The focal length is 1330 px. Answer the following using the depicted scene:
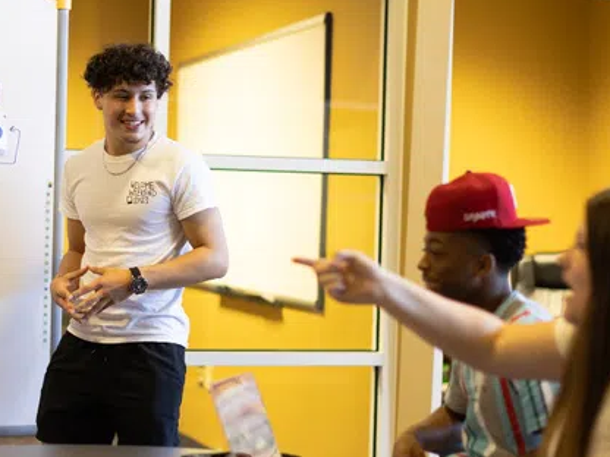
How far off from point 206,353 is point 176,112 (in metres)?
0.85

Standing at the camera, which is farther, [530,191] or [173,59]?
[530,191]

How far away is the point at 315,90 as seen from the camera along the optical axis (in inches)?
188

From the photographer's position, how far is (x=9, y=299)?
13.0ft

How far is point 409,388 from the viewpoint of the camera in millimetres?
4735

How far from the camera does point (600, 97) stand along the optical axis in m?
7.23

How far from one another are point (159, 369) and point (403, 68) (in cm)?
166

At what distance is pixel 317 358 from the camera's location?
4.73 m

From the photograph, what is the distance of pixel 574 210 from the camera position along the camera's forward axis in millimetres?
7278

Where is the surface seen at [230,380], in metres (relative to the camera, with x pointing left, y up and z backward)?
(0.13, -0.26, -2.26)

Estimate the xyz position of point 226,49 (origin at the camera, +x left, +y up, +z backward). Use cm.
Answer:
(27, 63, -462)

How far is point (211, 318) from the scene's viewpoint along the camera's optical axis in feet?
15.3

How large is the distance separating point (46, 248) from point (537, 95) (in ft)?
12.8

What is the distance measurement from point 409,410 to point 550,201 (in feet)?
9.36

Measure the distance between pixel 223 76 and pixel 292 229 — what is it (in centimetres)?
60

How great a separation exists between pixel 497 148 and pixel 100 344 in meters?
3.94

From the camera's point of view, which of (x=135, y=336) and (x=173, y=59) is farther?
(x=173, y=59)

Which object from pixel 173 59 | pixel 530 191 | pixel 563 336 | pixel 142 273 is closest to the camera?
pixel 563 336

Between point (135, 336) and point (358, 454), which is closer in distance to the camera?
point (135, 336)

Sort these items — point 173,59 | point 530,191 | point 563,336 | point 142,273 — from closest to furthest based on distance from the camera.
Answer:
point 563,336, point 142,273, point 173,59, point 530,191

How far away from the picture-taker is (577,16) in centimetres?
730

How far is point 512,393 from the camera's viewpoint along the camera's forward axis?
2.58m

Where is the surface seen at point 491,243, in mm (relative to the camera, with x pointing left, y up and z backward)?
(-385, -32, -2755)
